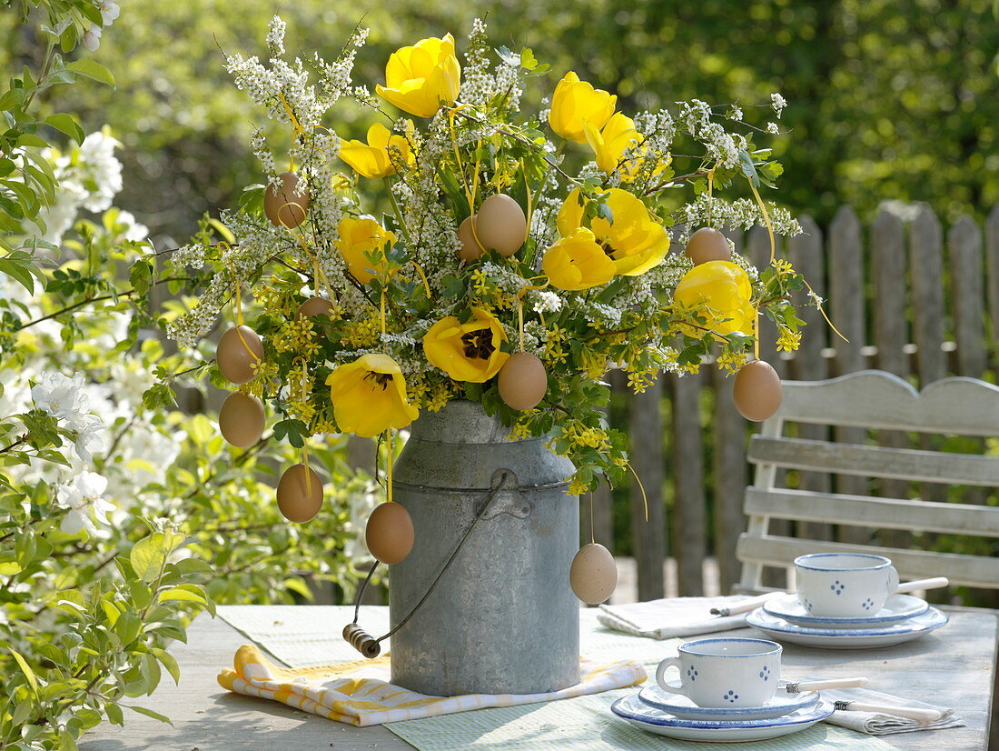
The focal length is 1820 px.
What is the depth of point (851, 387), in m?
2.531
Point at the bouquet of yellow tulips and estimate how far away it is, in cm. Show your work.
Location: (479, 253)
Edges: (175, 263), (795, 228)
Size in pixels = √((795 − 175)² + (263 − 228)²) = 621 px
Physical size ≈ 54.9 cm
Depth = focal length × physical size / size in pixels = 1820 × 54.9 / 621 = 160.9 cm
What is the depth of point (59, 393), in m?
1.626
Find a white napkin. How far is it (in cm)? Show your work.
Location: (672, 617)
Edges: (598, 619), (745, 613)
Size in pixels = √((745 − 598)² + (619 − 613)²) = 147 px
Physical size ≈ 16.2 cm
Depth = focal length × physical size / size in pixels = 1820 × 16.2 / 147 = 200.6 cm
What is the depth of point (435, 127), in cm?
159.5
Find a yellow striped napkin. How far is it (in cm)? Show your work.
Location: (383, 698)
Edges: (219, 683), (641, 680)
Size in pixels = √((641 − 219)² + (683 − 680)²) = 422 px
Physical size ≈ 40.0 cm
Depth = focal length × physical size / size in pixels = 1820 × 40.0 / 422 = 172.5 cm
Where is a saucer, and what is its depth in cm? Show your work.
Location: (717, 726)
Edges: (610, 710), (830, 714)
Size in pixels = √((830 − 610)² + (714 − 710)²) = 220 px
Physical size ≈ 18.9 cm
Depth = focal length × physical size / size in pixels = 1820 × 18.9 / 220 = 156.4 cm
